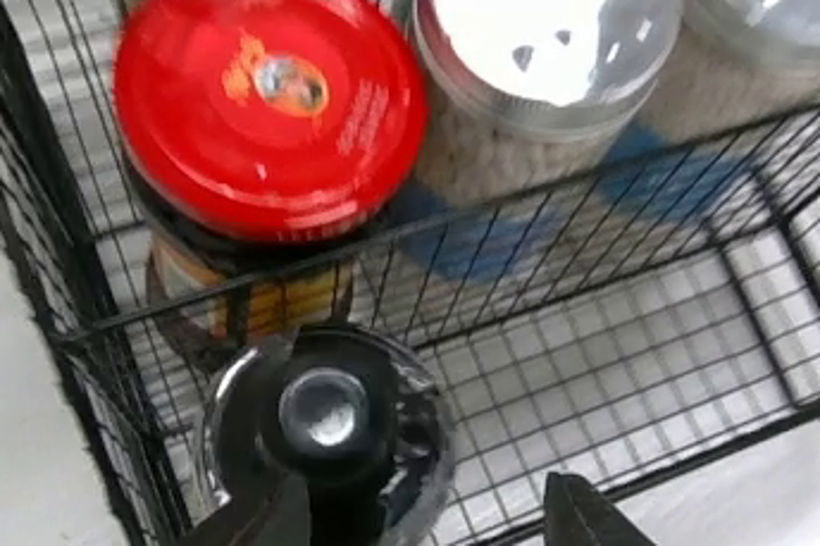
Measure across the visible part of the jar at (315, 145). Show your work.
Real size ≈ 6.2 cm
Endpoints: (133, 179), (422, 126)
Apparent size = sqrt((422 - 133)^2 + (179 - 126)^2) = 294 px
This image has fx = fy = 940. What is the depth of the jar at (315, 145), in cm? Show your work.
Depth = focal length * real size / apparent size = 940 * 6.2 / 294 = 19.8 cm
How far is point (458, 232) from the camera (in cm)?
26.2
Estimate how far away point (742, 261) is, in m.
0.40
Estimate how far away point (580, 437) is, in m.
0.37
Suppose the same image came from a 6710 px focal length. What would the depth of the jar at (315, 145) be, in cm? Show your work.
Depth = focal length * real size / apparent size = 6710 * 6.2 / 294 = 141.5 cm
